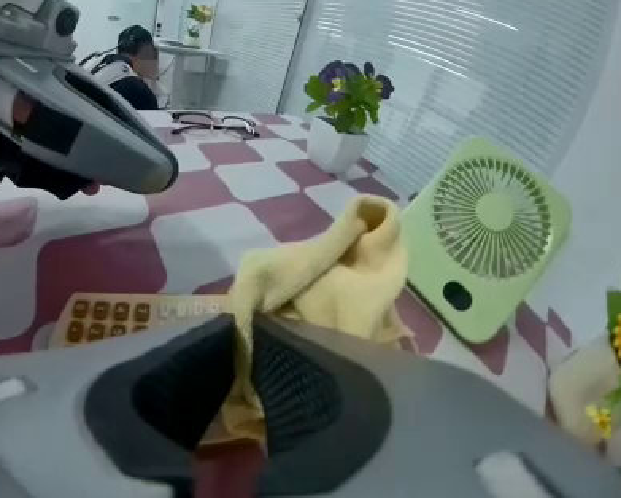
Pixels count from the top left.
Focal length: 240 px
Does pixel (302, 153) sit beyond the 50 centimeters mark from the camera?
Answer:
no
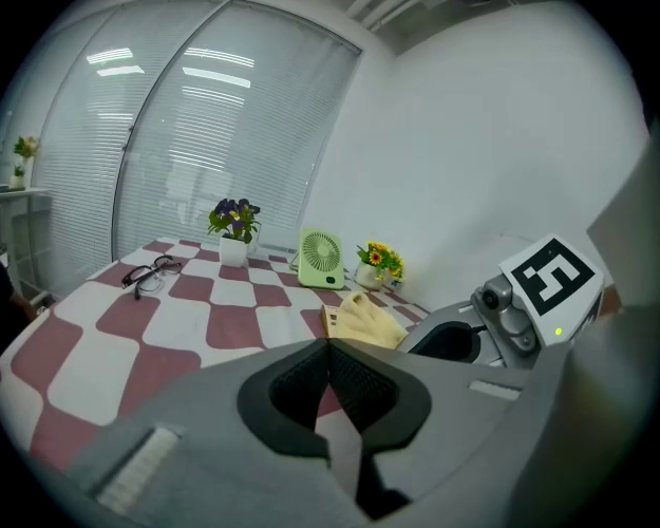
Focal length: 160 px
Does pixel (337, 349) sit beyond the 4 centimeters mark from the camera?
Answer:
yes
